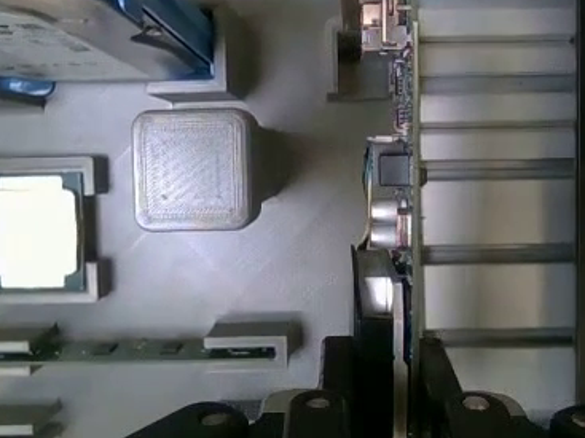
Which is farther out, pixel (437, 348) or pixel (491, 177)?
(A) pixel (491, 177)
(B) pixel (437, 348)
(A)
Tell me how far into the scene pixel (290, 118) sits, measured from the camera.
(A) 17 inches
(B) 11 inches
(B)
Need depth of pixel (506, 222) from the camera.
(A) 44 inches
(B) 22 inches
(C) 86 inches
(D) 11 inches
(D)
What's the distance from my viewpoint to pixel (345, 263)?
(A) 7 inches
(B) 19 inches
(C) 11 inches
(C)
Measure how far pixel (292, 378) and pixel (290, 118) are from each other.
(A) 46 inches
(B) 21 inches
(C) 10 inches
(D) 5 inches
(D)
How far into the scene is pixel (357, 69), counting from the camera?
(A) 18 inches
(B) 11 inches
(B)
